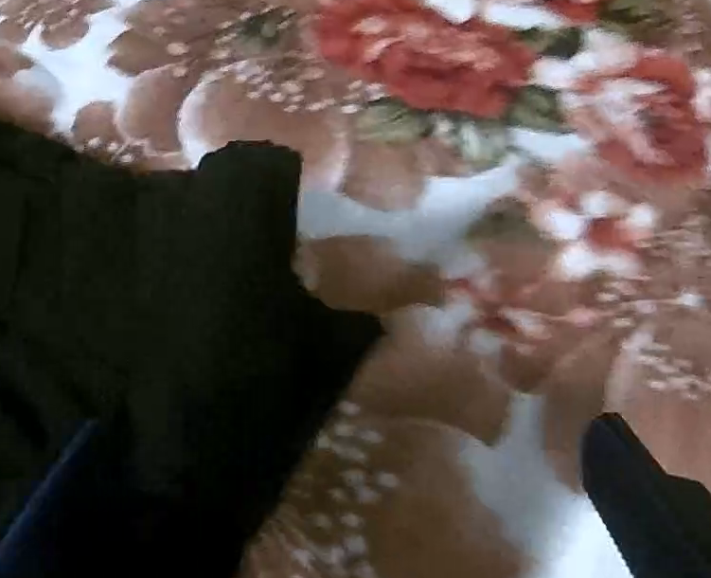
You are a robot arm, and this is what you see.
(1) From the camera's point of view, is point column 503, row 506 more than 4 inches away?
[A] No
[B] Yes
Solution: B
(2) Tell me the distance between point column 409, row 574 and point column 528, row 60.
[A] 3.2 inches
[B] 6.1 inches
[C] 11.5 inches
Solution: C
(3) Camera distance of point column 508, row 276?
[A] 19.2 inches
[B] 9.5 inches
Solution: B
(4) So how far away from us is point column 409, row 574 in this picture?
[A] 3.9 inches
[B] 6.8 inches
Solution: B
(5) From this vantage point, how far off is point column 528, row 60?
[A] 12.8 inches
[B] 6.6 inches
Solution: A
(6) If I'm looking through this camera, how far away is point column 684, row 7?
[A] 14.7 inches
[B] 4.5 inches
[C] 8.1 inches
Solution: A
(7) At what distance from the camera does point column 514, row 255 appear?
[A] 16.5 inches
[B] 9.7 inches
[C] 5.7 inches
Solution: B
(8) From this vantage point, how far off is point column 393, row 348?
[A] 5.7 inches
[B] 19.3 inches
[C] 12.8 inches
[D] 8.5 inches
Solution: D
